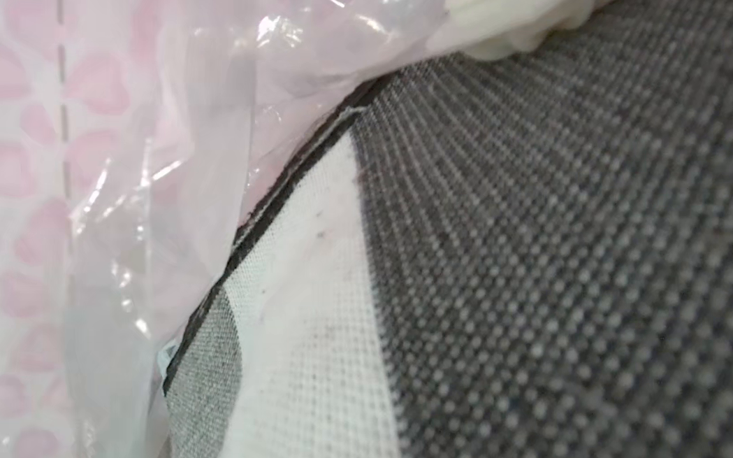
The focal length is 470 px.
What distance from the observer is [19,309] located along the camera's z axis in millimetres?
466

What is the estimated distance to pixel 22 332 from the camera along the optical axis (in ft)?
1.55

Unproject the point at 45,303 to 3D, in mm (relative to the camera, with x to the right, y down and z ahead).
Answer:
(-375, 79, 478)

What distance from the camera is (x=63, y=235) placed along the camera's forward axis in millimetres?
472

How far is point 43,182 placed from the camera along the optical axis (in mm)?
451

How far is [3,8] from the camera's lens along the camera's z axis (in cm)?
40.0

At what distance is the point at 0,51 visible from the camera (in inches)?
16.00

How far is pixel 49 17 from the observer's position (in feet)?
1.38

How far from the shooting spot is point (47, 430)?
0.51 metres

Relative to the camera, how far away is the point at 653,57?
7.4 cm

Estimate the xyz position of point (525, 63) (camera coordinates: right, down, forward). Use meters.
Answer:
(0.024, -0.024, 0.087)

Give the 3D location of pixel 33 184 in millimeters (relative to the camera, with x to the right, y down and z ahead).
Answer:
(-357, -47, 447)
